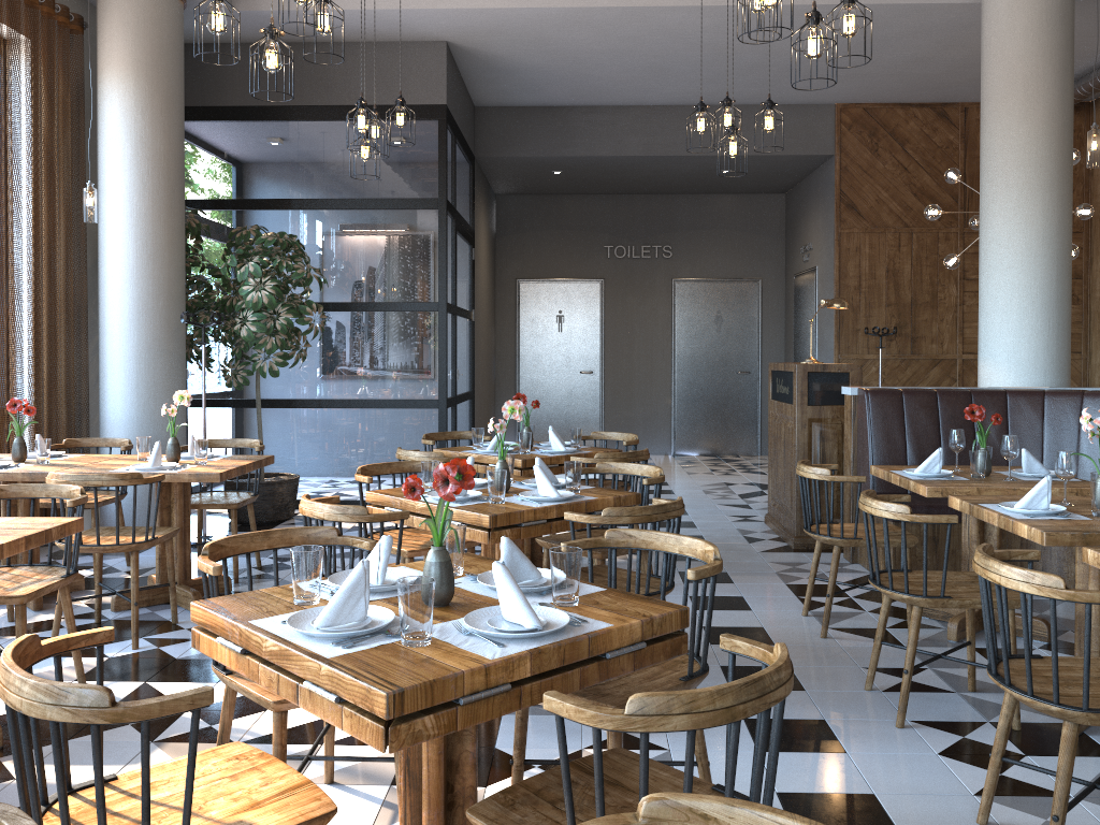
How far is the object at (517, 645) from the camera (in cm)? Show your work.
Edges: (457, 589), (608, 626)
True size ≈ 34.0 cm
Size in the image = √((608 - 457)² + (626 - 589)²) = 155 px
Focal length ≈ 950 px
Depth = focal length × true size / size in the image = 950 × 34.0 / 155 = 208.4 cm
